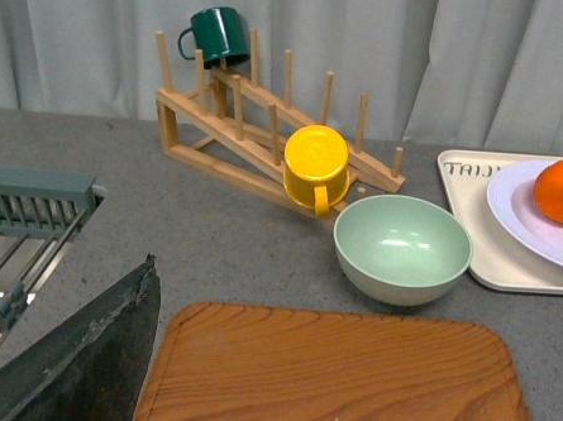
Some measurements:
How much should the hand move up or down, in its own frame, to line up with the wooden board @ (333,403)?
down 0.270 metres
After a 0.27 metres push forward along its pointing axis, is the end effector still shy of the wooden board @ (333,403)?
no
